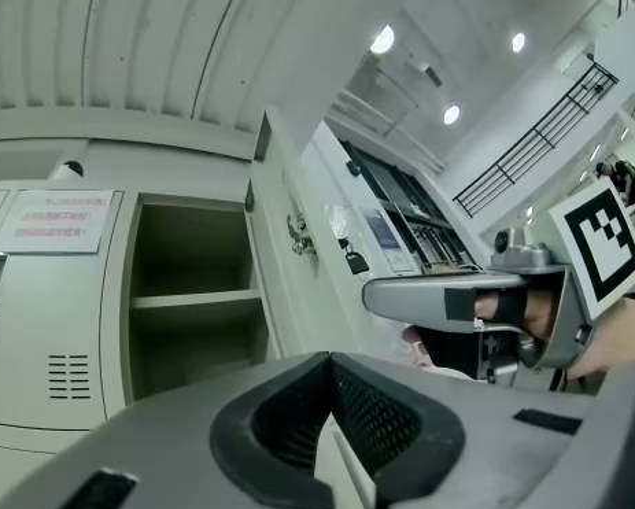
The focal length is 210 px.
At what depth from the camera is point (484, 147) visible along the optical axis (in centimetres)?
473.9

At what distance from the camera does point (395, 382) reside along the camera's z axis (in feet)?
0.222

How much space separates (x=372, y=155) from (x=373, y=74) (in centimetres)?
178.7

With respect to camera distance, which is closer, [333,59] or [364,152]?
[333,59]

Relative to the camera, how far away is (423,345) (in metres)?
0.158

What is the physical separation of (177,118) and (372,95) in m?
4.262

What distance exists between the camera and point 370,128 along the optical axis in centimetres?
415.4

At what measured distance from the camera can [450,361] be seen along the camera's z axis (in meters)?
0.141

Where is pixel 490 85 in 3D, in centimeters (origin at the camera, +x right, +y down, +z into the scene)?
(479.2, -479.0, 371.0)

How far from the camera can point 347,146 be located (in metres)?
3.854

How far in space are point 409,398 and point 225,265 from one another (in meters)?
0.729

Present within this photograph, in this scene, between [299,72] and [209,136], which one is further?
[209,136]

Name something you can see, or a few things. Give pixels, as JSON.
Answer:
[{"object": "paper notice", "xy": [58, 218]}]

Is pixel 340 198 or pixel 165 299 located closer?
pixel 165 299

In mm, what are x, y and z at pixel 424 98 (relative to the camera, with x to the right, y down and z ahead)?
(2571, -3851, 3969)

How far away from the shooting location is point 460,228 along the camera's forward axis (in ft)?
15.320

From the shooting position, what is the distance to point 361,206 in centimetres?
181.9

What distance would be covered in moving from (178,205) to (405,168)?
19.673ft
